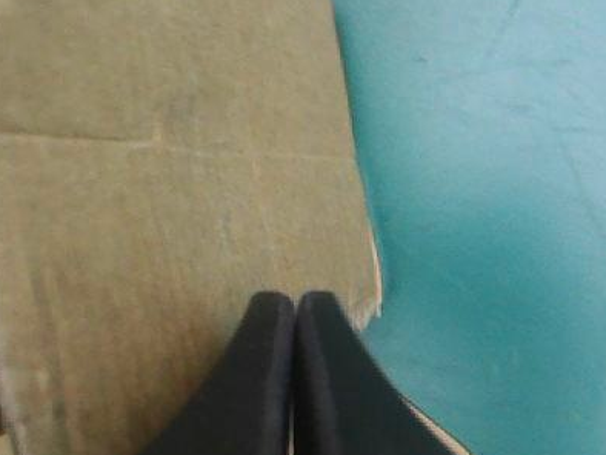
Along the viewing direction, how far away is the spot at pixel (571,145), in cm? Use a full sentence.
By my estimate, the spot at pixel (571,145) is 24 cm from the camera.
Give me the range from the camera to the spot at pixel (320,394). (Unit: cm) Use a full sentence.
By my estimate, the spot at pixel (320,394) is 9 cm from the camera.
I'd like the distance from the camera to the spot at pixel (512,454). (Unit: cm) Use a full sentence.
The spot at pixel (512,454) has a depth from the camera of 25 cm.
I'd like to know the distance between the spot at pixel (571,145) and the spot at pixel (402,403). (Unit: cm) Use a full sentence.
The real-world distance between the spot at pixel (571,145) and the spot at pixel (402,403) is approximately 18 cm.
I need to know: is the spot at pixel (551,249) nearer the camera than the spot at pixel (402,403) is? Reply YES or NO.
NO
The spot at pixel (560,192) — depth, in cm? Use a full sentence.
The distance from the camera to the spot at pixel (560,192) is 25 cm.
Distance from the spot at pixel (551,249) to the spot at pixel (512,454), in cm? Use a full sentence.
The distance from the spot at pixel (512,454) to the spot at pixel (551,249) is 7 cm.
